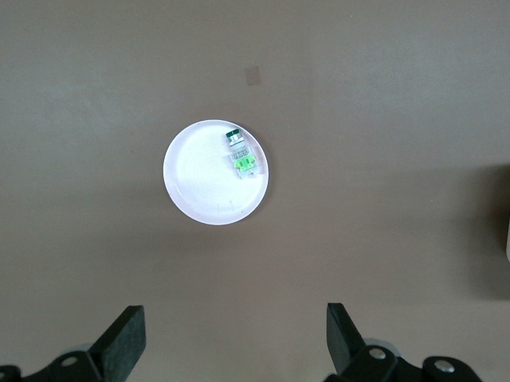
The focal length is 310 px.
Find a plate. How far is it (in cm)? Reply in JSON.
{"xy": [200, 188], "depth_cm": 56.2}
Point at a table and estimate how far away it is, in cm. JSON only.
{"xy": [236, 319], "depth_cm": 61.6}
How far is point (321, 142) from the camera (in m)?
0.533
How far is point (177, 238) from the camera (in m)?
0.588
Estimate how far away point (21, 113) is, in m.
0.557
